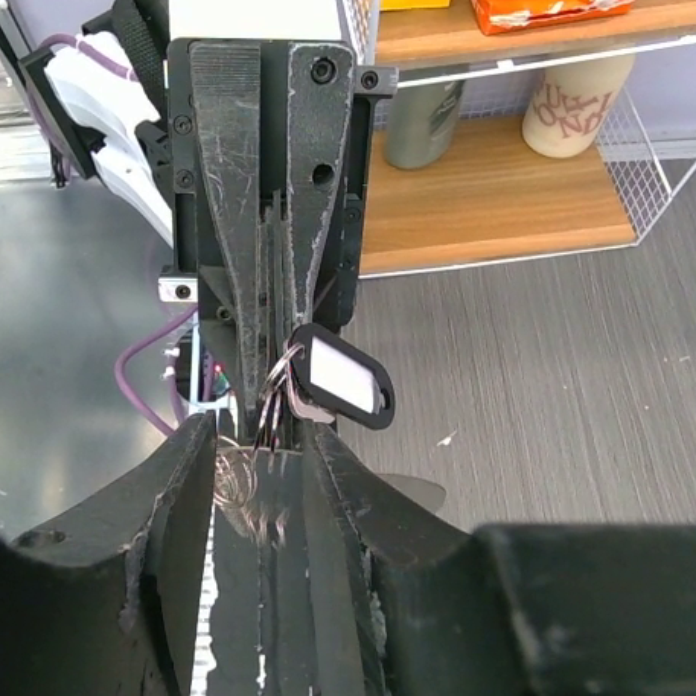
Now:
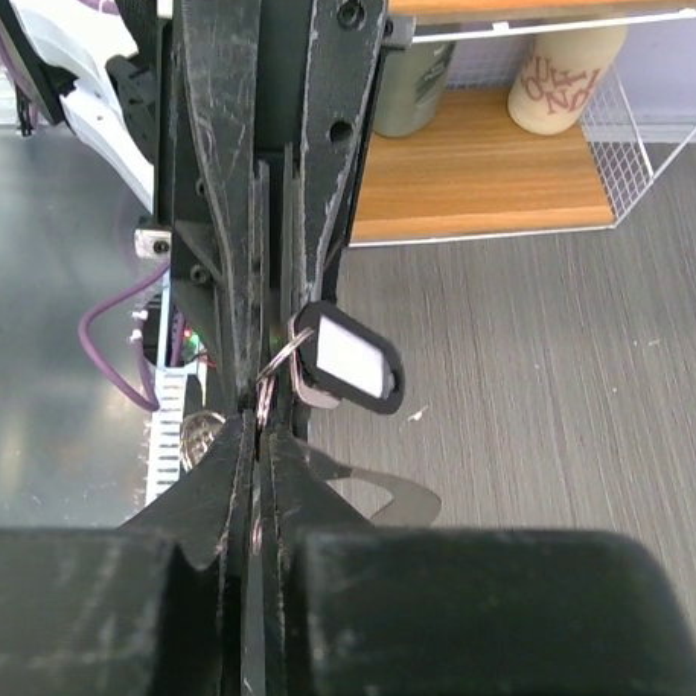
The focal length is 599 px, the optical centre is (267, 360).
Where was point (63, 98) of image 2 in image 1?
[94, 154]
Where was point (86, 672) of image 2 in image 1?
on the gripper
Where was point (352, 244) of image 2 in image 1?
[371, 275]
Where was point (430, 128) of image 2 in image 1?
[446, 158]
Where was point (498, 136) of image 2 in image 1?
[514, 162]
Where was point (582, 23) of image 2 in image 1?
[585, 56]
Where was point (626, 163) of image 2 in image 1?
[644, 181]
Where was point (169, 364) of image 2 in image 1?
[202, 399]
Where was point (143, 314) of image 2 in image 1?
[175, 351]
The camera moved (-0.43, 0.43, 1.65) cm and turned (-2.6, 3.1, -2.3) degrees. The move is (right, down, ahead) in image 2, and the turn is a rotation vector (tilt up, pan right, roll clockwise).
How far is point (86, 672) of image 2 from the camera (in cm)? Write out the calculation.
Match in image 1: it moves with the camera, so can't triangulate
Depth by eye ≈ 3.4 cm
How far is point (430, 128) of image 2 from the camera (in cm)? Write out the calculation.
Match in image 1: (446, 158)
Lens distortion: small
With the camera's turn undone = (446, 158) rotated by (2.6, -3.1, 2.3) degrees = (422, 137)
Shift in y = 137 − 128 = 9 px, too small to triangulate
Depth by eye ≈ 64.8 cm
